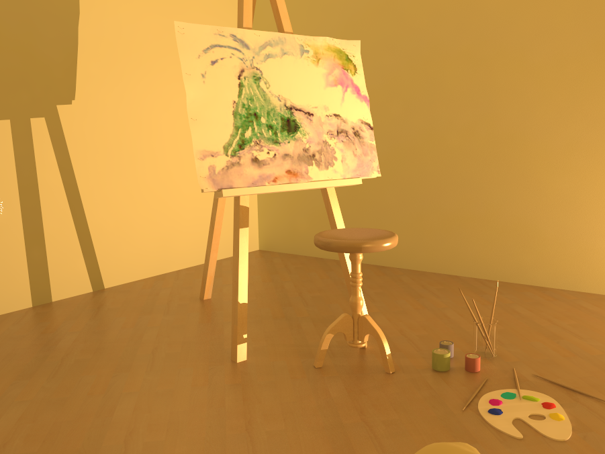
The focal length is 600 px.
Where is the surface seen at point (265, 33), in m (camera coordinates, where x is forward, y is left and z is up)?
(2.74, 0.17, 0.89)

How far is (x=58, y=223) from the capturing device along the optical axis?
3.58 metres

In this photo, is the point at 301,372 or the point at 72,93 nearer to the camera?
the point at 301,372

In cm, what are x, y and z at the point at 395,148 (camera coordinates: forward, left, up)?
(415, -65, 55)

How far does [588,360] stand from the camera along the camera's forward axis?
8.16 ft

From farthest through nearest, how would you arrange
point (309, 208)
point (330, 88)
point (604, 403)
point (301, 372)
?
point (309, 208)
point (330, 88)
point (301, 372)
point (604, 403)

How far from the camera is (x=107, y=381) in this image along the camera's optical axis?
2397 mm

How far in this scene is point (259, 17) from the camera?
4.72 m

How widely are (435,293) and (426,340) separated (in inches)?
33.1

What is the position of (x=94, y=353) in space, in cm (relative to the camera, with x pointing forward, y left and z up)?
(271, 94, -57)

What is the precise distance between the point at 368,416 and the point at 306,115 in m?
1.43

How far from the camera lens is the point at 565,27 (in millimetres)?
3385

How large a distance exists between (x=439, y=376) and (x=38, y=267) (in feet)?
7.88

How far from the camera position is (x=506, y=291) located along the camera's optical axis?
3.57 m

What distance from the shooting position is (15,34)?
328cm

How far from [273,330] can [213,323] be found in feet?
1.15

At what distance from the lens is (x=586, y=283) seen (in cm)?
351

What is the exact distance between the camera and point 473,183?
12.6 ft

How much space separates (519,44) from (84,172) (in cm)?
276

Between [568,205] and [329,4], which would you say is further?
[329,4]

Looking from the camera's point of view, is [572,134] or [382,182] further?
[382,182]

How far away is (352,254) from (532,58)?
1.93 m

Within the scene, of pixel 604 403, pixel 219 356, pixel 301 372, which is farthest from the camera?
pixel 219 356
